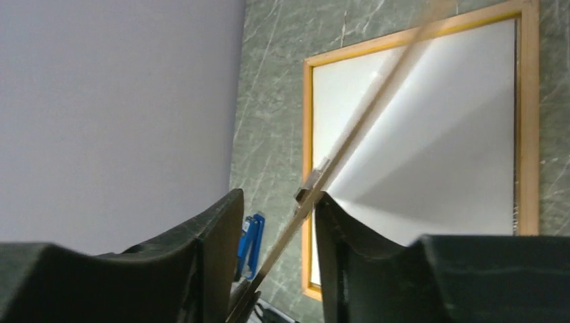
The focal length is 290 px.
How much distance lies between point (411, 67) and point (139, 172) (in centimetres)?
52.7

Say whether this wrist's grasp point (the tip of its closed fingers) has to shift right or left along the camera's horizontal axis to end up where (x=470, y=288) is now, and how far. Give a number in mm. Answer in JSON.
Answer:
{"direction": "right", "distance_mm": 25}

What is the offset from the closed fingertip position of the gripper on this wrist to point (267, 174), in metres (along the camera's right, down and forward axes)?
(-0.042, 0.012, 0.479)

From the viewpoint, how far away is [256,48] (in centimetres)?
65.5

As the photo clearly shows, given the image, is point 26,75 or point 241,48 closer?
point 26,75

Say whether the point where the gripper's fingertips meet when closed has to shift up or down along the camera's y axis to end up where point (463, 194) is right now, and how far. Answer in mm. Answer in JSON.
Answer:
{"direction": "down", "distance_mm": 27}

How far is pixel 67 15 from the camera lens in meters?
0.463

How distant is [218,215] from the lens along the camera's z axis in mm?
103

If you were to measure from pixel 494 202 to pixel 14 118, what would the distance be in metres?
0.683

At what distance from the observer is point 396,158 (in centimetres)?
44.2

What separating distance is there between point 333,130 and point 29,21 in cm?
49.7

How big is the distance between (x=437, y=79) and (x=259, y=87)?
369 mm

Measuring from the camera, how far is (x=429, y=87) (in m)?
0.412

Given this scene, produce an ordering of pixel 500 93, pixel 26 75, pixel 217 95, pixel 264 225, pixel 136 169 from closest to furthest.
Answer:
pixel 500 93 → pixel 26 75 → pixel 136 169 → pixel 264 225 → pixel 217 95

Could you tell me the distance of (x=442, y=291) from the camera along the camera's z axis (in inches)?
1.19

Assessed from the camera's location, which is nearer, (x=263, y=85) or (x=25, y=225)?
(x=25, y=225)

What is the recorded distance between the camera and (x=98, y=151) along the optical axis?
0.521 meters

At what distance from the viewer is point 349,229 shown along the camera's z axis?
3.60 inches

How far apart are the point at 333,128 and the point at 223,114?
0.311 m

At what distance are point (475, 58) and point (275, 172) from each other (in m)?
0.395

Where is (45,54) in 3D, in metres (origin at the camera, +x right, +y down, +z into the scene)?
(-0.382, -0.164, 0.449)

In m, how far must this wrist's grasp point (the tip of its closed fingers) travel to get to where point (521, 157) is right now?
0.333

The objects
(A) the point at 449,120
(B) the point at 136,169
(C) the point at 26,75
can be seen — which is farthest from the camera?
(B) the point at 136,169

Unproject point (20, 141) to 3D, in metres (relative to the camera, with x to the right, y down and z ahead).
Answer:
(-0.413, -0.028, 0.442)

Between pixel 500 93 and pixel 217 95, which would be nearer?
pixel 500 93

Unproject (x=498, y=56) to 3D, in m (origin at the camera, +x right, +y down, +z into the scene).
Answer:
(0.259, -0.128, 0.358)

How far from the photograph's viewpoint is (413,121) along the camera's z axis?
0.426m
